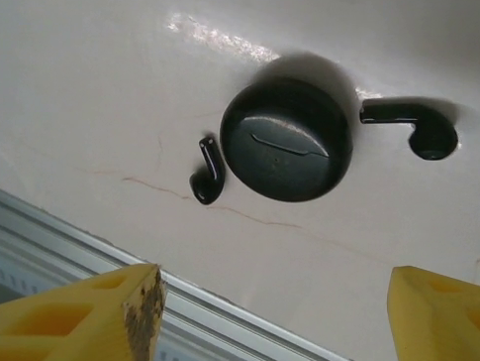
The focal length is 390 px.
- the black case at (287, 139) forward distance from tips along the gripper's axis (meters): 0.05
